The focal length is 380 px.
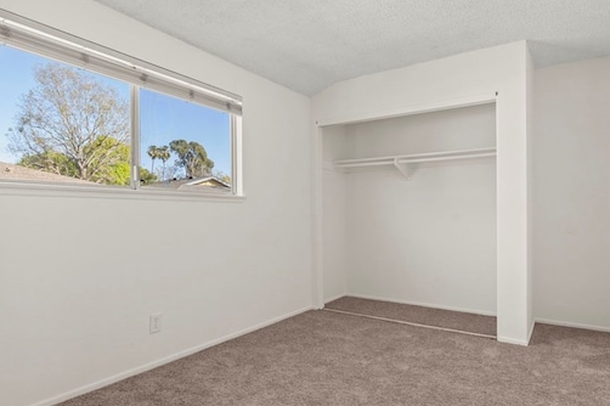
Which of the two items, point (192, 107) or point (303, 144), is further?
point (303, 144)

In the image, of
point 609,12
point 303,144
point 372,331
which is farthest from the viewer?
point 303,144

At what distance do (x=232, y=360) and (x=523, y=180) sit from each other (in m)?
2.66

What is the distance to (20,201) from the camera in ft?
6.93

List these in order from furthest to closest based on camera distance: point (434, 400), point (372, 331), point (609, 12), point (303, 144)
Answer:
1. point (303, 144)
2. point (372, 331)
3. point (609, 12)
4. point (434, 400)

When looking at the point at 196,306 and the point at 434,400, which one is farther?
the point at 196,306

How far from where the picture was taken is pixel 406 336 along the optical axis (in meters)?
3.22

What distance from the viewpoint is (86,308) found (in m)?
2.36

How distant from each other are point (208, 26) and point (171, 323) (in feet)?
7.18

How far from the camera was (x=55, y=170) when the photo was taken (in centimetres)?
234

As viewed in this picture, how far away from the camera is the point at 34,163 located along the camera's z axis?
225cm

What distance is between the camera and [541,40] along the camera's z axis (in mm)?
2970

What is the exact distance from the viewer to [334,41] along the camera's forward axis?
121 inches

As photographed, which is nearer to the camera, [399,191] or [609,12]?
[609,12]

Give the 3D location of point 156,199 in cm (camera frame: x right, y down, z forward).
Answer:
(-106, -2, 277)

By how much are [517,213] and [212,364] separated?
2645 mm

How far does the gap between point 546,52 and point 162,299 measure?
3734mm

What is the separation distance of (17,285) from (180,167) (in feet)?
4.31

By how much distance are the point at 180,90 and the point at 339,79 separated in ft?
5.60

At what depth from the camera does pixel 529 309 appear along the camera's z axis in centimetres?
304

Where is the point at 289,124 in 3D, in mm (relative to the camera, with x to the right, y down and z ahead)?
(-154, -829, 4049)

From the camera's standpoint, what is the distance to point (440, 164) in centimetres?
415

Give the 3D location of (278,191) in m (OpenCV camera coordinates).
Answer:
(-0.26, -0.11, 3.88)
